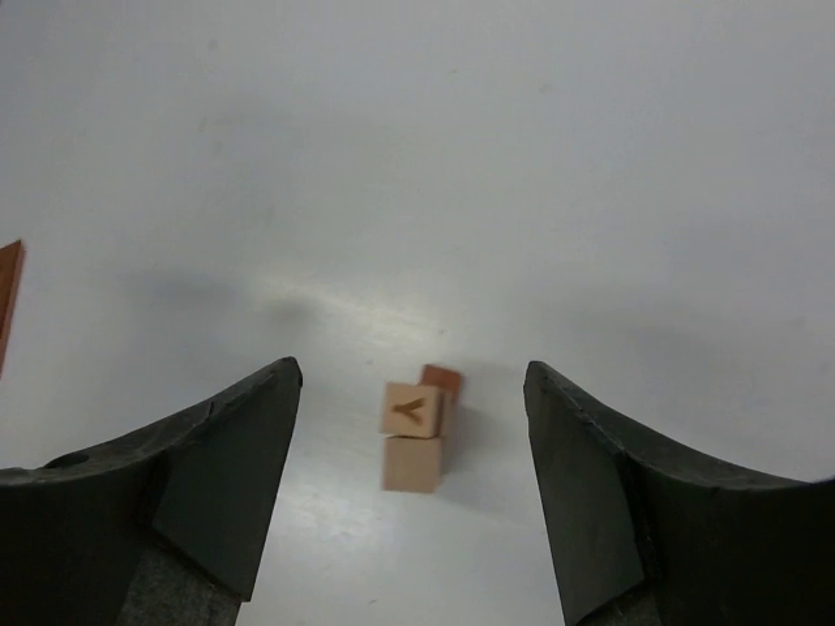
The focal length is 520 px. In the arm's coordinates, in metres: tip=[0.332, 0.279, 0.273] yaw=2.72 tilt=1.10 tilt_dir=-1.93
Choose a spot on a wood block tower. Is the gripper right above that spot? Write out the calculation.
Wood block tower: at (415, 437)
Spot straight below the gripper: (464, 406)
Error right in the picture ≈ -0.023 m
Error up in the picture ≈ -0.021 m
Picture right, in the arm's axes = (cos(yaw), sin(yaw)) = (cos(2.72), sin(2.72)) = (-0.912, 0.409)
Picture up, in the arm's axes = (-sin(yaw), cos(yaw)) = (-0.409, -0.912)
Move = error right · picture right + error up · picture up = -0.023 · (-0.912, 0.409) + (-0.021) · (-0.409, -0.912) = (0.030, 0.010) m
Goal = tip + move = (0.332, 0.279) + (0.030, 0.010) = (0.362, 0.289) m
Length of the move = √(0.030² + 0.010²) = 0.032 m
Lined up (within 0.02 m)? 0.032 ≥ 0.02, so no
